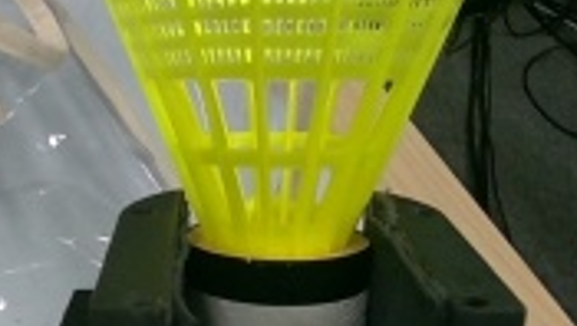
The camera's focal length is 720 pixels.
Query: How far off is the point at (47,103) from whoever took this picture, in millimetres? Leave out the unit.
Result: 375
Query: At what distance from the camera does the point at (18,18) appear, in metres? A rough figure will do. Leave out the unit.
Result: 0.29
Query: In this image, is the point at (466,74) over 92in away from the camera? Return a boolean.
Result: False
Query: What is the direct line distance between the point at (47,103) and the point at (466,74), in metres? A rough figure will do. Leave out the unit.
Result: 1.35
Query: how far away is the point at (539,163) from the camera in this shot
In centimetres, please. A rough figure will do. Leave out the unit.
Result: 151
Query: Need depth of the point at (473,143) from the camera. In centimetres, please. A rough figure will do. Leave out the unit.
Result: 149
